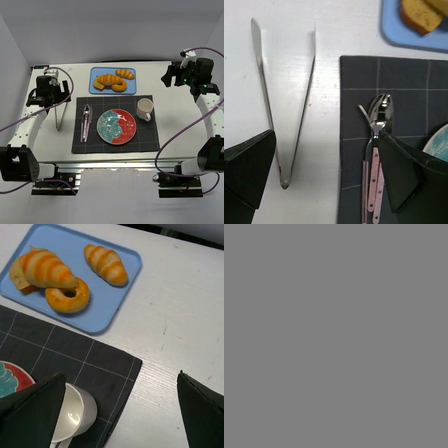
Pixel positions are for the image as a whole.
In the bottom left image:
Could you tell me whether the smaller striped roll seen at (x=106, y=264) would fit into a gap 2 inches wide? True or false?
false
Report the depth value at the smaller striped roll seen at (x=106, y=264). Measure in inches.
17 inches
